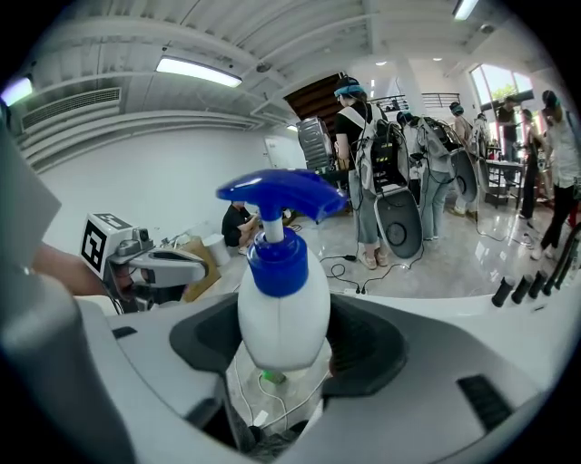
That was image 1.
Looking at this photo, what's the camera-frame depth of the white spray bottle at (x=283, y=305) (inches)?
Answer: 2.5 in
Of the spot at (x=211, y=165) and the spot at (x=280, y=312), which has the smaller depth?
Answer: the spot at (x=280, y=312)
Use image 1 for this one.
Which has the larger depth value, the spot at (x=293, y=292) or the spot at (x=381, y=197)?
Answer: the spot at (x=381, y=197)
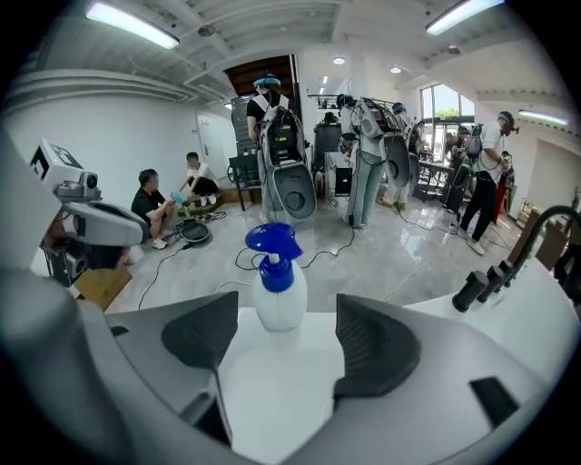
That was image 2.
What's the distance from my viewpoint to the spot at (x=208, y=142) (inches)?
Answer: 136.1 in
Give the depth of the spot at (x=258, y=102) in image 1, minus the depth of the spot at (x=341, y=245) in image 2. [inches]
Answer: 42.4 in
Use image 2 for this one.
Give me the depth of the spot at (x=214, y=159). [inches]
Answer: 151.5 in
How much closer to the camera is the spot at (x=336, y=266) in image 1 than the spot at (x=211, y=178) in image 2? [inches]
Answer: 37.1 in
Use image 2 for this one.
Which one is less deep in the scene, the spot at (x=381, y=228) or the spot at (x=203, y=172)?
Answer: the spot at (x=381, y=228)
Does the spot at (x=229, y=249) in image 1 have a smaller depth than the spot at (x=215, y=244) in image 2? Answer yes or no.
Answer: no
